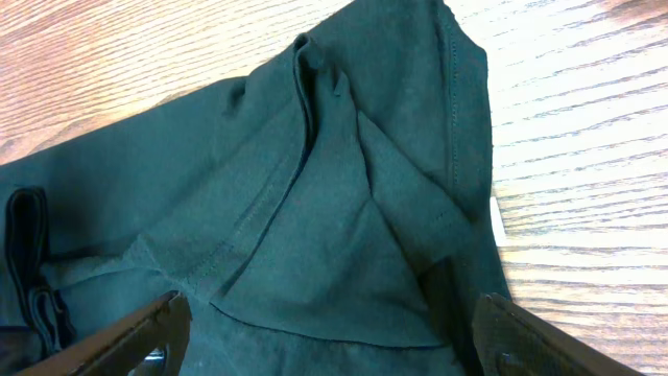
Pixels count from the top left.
**Question:** Q: how far are the fingertips from the black cloth at (282,197)?
**Answer:** 100 millimeters

